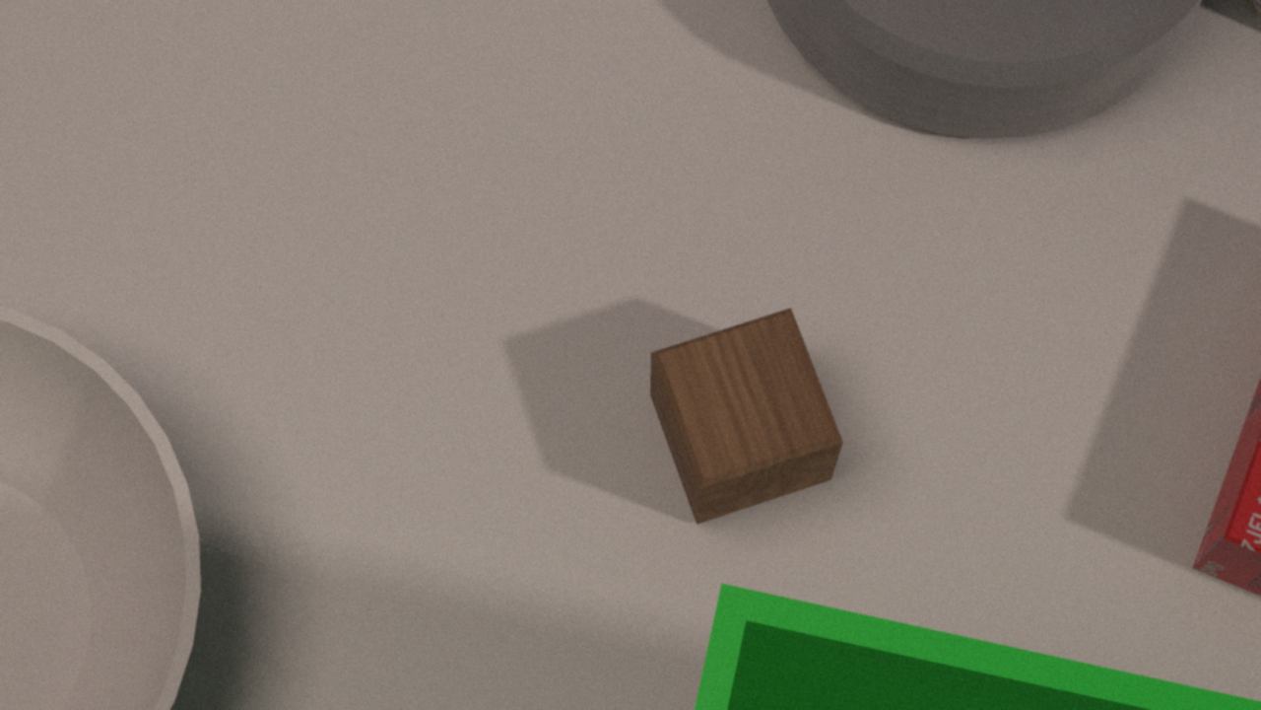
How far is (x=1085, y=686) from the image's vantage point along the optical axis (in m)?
0.294

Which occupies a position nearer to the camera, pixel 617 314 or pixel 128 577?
pixel 128 577

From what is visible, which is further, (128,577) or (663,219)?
(663,219)

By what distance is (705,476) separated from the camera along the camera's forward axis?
1.466ft

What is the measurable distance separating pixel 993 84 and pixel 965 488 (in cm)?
9.1

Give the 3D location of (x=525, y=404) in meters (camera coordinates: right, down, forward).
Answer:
(-0.024, 0.011, 0.486)

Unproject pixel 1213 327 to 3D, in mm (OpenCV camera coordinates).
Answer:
(135, -6, 492)

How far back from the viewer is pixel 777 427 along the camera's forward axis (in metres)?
0.450

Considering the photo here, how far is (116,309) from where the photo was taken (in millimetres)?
494

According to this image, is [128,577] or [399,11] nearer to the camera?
[128,577]

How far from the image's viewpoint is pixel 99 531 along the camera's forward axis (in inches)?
18.40

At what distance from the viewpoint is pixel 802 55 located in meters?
0.510

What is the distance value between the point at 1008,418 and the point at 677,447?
79 millimetres

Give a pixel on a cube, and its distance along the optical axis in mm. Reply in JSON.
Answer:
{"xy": [744, 415], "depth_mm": 451}

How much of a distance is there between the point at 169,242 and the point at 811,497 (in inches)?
6.35

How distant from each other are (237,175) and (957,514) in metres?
0.186

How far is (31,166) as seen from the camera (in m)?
0.506

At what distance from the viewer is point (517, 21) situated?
51.8 cm
